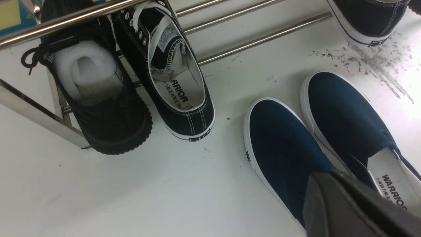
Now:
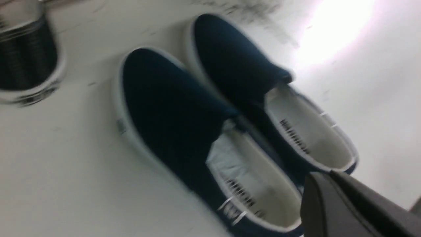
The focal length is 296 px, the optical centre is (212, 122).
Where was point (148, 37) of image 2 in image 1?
[271, 84]
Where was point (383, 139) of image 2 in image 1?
out of view
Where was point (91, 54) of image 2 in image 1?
[227, 96]
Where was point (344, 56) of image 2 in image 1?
out of view
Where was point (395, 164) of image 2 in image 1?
out of view
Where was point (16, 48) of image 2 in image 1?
[193, 118]
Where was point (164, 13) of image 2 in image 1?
[288, 62]
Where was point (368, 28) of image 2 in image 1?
out of view
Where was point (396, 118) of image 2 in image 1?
out of view
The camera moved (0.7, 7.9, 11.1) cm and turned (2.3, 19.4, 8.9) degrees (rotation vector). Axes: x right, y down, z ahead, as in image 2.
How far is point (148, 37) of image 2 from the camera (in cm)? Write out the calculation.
Match in image 1: (271, 84)
Lens distortion: small
Corrected for the turn = (271, 84) rotated by (-2.3, -19.4, -8.9) degrees = (164, 96)
Disparity in y = 96 - 37 = 59 px
Pixels from centre = 96 - 122 = -26 px
Depth = (focal length * move down - pixels from centre * move ahead) / disparity = (296 * 7.9 - (-26) * 11.1) / 59 = (2338.4 - (-288.6)) / 59 = 2627 / 59 = 44.5 cm
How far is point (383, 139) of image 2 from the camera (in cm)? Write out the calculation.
Match in image 1: out of view, so can't triangulate
Depth ~ 46.0 cm
